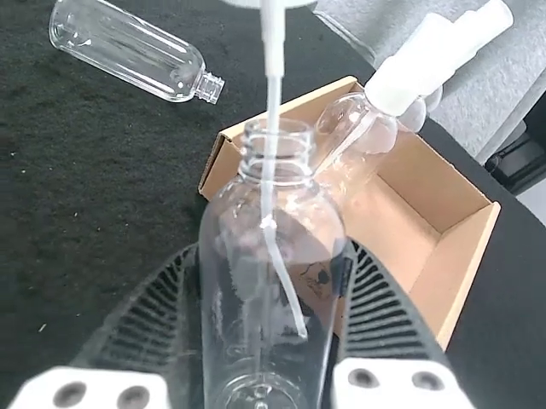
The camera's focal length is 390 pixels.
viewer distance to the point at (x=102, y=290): 18.4 centimeters
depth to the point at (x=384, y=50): 59.0 centimeters
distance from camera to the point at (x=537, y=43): 45.9 centimeters
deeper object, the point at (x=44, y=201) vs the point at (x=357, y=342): the point at (x=44, y=201)
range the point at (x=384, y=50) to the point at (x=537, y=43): 19.9 centimeters
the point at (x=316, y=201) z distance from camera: 12.0 centimeters
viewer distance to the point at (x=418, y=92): 17.9 centimeters
